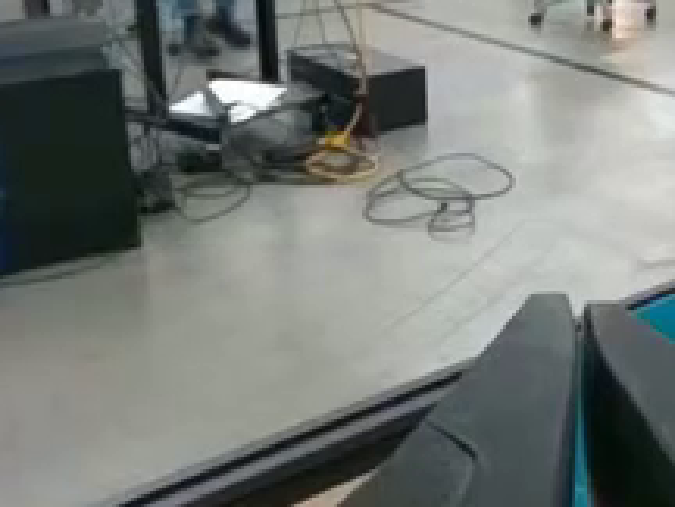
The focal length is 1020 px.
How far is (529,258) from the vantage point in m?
2.26

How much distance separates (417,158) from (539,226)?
0.59 m

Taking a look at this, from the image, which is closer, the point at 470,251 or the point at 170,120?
the point at 470,251

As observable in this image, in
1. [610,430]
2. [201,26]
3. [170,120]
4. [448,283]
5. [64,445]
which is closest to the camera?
[610,430]

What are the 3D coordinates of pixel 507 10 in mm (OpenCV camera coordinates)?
(727, -1031, 4191)

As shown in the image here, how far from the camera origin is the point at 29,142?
2363 millimetres

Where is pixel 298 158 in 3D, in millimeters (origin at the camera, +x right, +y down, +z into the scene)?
(-104, -282, 2993)

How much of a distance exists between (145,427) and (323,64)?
1.61 m

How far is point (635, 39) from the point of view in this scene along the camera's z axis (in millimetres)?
3673

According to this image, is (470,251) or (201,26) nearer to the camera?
(470,251)

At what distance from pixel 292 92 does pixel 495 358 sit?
308.4cm

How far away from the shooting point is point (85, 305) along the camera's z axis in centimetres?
236.2

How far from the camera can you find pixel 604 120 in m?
2.93

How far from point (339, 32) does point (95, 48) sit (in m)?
1.51

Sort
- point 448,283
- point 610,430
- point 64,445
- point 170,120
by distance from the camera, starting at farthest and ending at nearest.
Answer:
point 170,120, point 448,283, point 64,445, point 610,430

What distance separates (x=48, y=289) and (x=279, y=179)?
70.4 cm

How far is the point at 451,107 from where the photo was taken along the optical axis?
3.21m

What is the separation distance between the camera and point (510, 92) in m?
3.26

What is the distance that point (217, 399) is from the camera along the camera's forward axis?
1945 millimetres

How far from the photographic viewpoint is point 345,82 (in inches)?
122.51

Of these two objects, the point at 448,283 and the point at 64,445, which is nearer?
the point at 64,445

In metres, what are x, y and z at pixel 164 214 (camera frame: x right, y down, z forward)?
(-0.445, -0.109, 2.771)

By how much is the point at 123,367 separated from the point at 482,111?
1519mm
